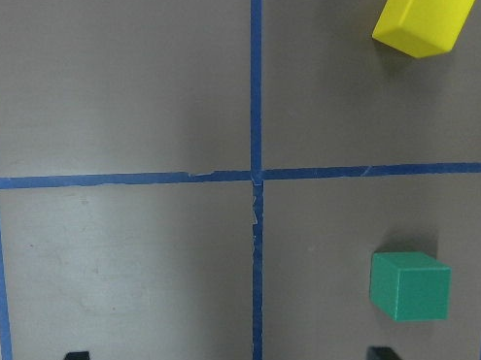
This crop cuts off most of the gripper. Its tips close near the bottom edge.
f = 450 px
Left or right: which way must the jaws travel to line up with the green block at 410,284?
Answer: right
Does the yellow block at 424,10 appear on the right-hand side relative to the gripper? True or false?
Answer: true
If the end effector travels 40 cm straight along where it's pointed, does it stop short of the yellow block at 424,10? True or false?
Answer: false
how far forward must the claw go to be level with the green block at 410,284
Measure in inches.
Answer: 9.1 in
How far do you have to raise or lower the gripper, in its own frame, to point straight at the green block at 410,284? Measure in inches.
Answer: down by 1.8 in
